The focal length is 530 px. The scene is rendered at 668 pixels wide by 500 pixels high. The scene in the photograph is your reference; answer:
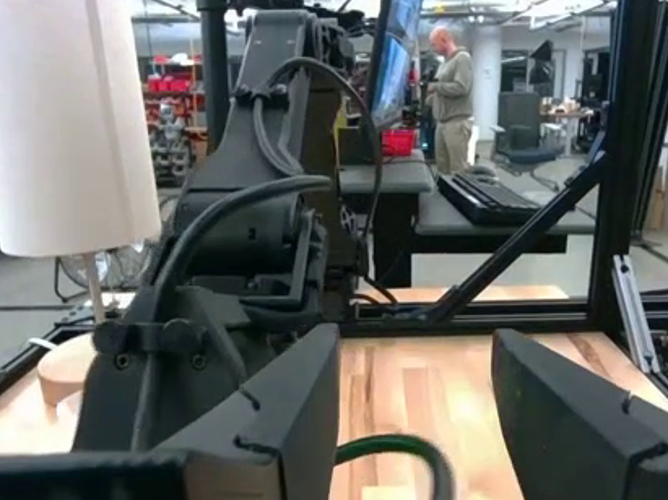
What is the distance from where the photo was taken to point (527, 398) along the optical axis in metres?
0.08

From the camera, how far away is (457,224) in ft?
3.24

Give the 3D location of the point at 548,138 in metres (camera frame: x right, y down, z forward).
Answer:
(1.848, -0.956, 4.401)

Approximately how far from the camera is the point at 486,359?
24.25 inches

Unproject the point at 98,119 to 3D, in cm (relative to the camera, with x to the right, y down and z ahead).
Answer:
(-21.3, -11.9, 49.6)

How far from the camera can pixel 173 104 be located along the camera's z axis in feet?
15.10

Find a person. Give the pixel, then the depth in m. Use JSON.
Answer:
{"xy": [454, 81], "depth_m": 3.291}

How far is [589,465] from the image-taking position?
66mm

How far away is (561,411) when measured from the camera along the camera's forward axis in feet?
0.24

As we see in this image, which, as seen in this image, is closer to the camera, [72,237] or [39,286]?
[72,237]

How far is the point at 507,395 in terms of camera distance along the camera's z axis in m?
0.09

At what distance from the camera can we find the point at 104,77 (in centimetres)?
49.5

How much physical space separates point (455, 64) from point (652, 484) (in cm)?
352.6

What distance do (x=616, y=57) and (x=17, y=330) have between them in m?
2.96

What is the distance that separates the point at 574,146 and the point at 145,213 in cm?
452.1

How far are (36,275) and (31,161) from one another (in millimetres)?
3474

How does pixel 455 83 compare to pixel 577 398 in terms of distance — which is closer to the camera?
pixel 577 398

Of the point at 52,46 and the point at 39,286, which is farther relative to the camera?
the point at 39,286
